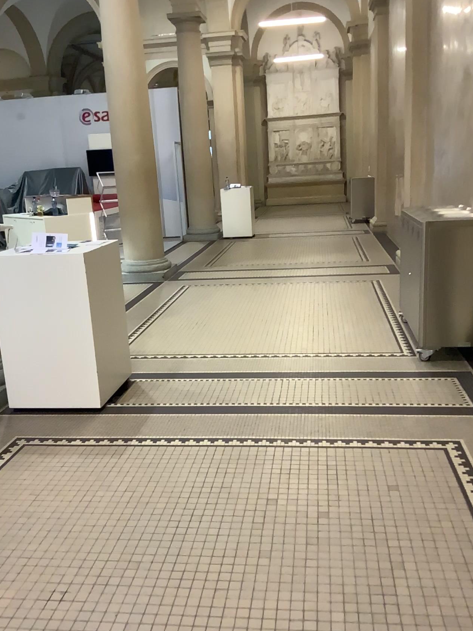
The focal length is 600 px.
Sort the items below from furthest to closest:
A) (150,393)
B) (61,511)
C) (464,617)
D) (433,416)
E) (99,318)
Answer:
1. (150,393)
2. (99,318)
3. (433,416)
4. (61,511)
5. (464,617)

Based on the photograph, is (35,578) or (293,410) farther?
(293,410)

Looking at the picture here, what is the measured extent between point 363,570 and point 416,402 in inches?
63.3

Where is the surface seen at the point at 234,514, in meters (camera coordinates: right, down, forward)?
(-0.01, 0.85, 2.56)

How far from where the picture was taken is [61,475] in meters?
2.97

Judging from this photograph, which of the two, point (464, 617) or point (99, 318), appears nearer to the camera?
point (464, 617)

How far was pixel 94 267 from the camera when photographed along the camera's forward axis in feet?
11.8

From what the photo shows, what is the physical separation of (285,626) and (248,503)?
0.73 m

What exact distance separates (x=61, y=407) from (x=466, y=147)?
12.1ft

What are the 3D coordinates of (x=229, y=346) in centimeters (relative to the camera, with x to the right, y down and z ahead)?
(-6, 25, 481)

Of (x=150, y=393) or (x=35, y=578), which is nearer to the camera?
(x=35, y=578)

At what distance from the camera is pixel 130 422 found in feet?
11.7

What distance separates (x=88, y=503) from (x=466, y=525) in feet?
5.29

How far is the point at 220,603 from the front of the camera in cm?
205

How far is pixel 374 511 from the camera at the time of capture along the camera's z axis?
98.9 inches

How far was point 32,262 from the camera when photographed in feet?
11.6

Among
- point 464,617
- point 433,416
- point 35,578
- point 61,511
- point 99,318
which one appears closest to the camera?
point 464,617

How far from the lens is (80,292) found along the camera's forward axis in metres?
3.54

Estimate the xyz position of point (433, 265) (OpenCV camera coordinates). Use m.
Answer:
(1.35, -0.34, 4.04)

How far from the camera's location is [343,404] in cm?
362

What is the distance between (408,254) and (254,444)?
191 cm

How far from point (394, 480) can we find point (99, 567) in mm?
1333

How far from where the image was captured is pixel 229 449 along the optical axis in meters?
3.15
